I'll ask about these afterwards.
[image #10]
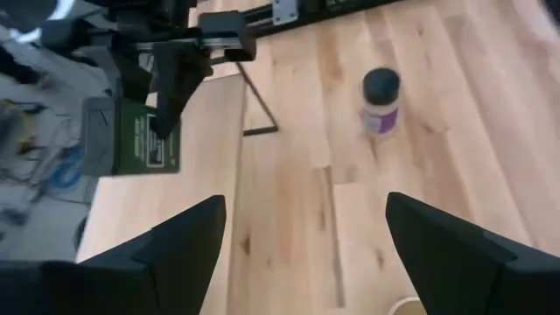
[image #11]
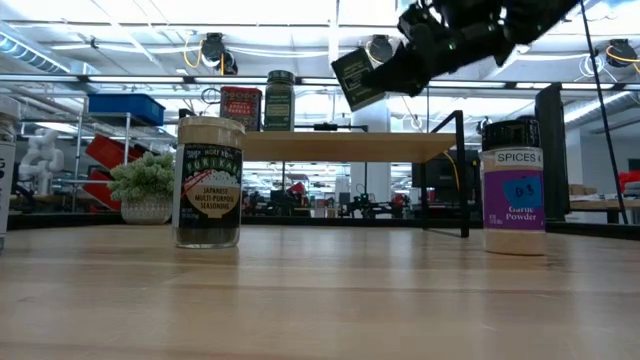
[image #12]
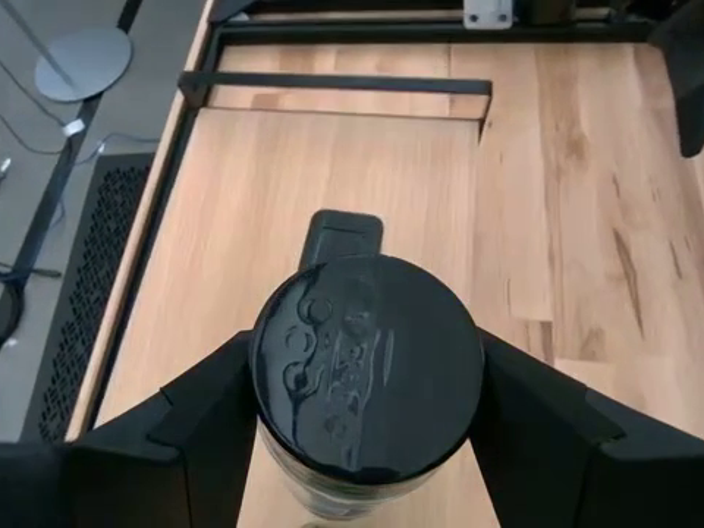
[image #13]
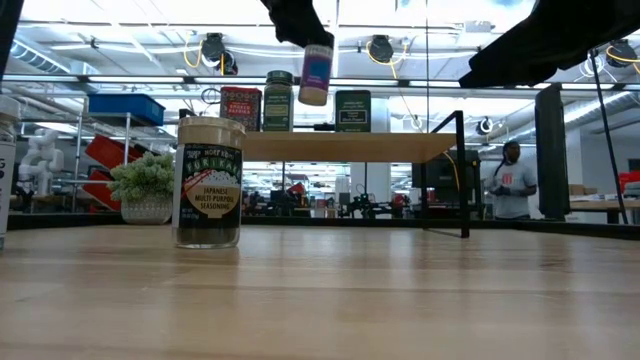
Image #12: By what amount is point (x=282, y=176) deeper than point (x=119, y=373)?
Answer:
48 mm
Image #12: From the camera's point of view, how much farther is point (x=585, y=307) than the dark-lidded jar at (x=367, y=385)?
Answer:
327 mm
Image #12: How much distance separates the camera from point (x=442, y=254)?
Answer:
280 mm
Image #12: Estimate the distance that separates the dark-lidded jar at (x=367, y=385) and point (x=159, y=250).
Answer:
245 mm
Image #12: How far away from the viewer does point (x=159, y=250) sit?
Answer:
294 mm
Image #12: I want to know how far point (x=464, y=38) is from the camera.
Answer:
541 mm
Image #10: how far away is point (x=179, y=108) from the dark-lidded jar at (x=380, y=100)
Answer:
235 mm
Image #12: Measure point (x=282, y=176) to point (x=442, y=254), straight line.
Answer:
115 mm
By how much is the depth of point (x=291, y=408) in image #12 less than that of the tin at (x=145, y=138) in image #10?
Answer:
139 mm
